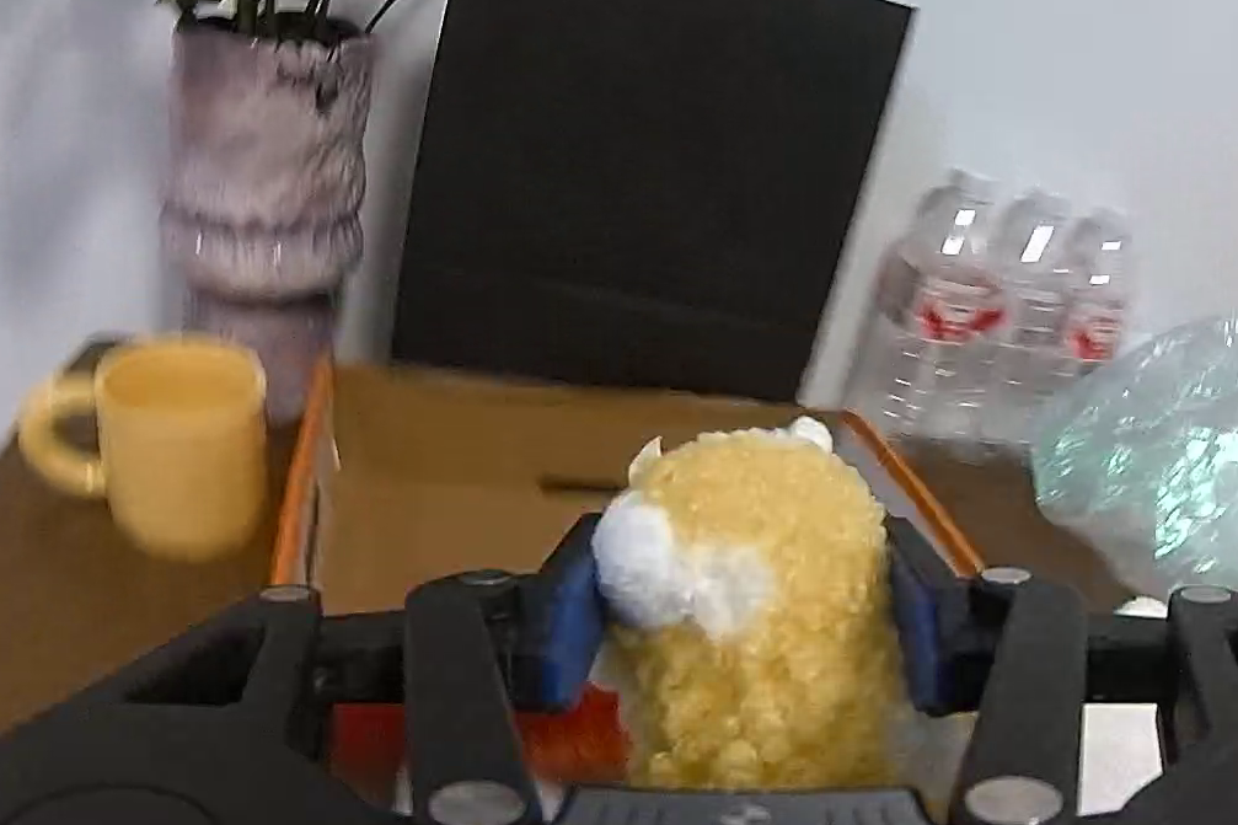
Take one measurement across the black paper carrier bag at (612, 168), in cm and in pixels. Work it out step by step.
Physical size ≈ 24.2 cm
Endpoints: (422, 127), (853, 220)
Size in pixels = √((853 − 422)² + (220 − 127)²) = 441 px
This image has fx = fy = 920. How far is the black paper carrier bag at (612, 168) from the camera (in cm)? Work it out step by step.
Distance = focal length × physical size / size in pixels = 920 × 24.2 / 441 = 50.5 cm
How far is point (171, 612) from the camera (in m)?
0.341
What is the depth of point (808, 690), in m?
0.111
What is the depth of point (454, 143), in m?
0.460
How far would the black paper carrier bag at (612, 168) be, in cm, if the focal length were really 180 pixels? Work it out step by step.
Distance = focal length × physical size / size in pixels = 180 × 24.2 / 441 = 9.9 cm
